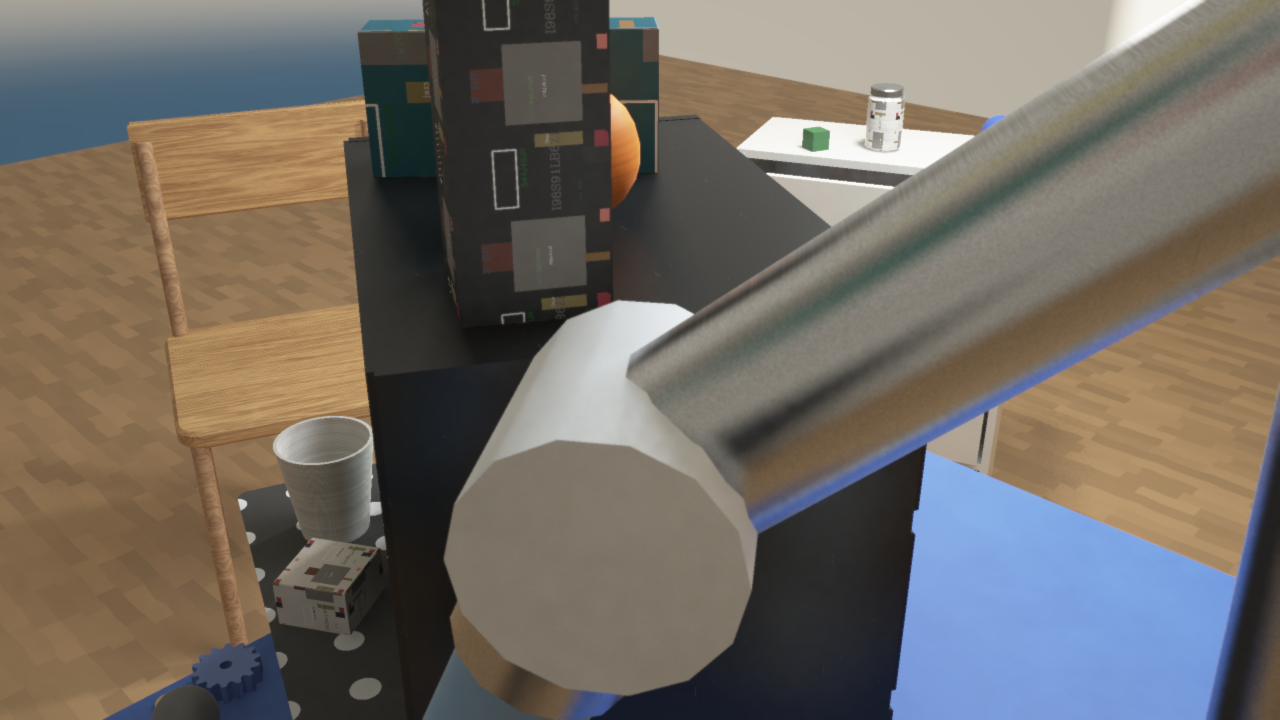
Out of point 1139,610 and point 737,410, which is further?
point 1139,610

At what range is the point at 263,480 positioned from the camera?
8.197ft

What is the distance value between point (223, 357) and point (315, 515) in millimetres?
1145

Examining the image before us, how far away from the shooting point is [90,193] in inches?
170.35

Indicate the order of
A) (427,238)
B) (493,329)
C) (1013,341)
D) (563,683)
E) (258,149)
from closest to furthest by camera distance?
(1013,341) < (563,683) < (493,329) < (427,238) < (258,149)

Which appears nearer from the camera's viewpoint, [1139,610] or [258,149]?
[1139,610]

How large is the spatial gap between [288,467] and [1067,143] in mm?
789

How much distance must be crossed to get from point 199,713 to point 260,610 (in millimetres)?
1423

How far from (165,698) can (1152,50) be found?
2.366 feet

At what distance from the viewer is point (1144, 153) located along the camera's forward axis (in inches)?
10.07

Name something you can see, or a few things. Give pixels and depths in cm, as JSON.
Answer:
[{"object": "cup", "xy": [331, 485], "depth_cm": 94.4}]

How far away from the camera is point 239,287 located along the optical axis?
11.446 feet

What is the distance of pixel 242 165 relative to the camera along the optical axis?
2.010 metres

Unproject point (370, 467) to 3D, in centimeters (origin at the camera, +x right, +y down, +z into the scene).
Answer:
(-23.0, 9.2, 97.5)

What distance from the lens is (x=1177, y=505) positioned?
7.883 feet

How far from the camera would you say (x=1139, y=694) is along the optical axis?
81.6 centimetres

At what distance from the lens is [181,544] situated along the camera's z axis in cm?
228.4

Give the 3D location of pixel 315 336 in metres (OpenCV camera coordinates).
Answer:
(-0.591, -0.043, 2.079)
